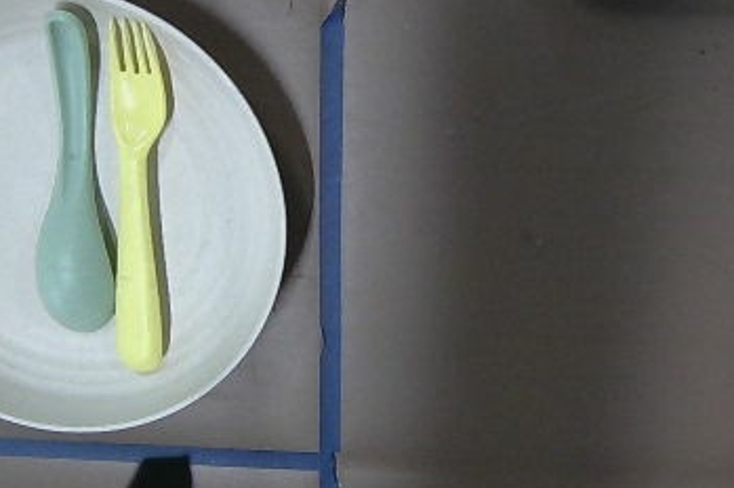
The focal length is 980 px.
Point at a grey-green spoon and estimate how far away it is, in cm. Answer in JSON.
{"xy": [74, 274], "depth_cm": 44.5}
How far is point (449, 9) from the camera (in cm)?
41.6
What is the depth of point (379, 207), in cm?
44.4
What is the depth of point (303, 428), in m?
0.478
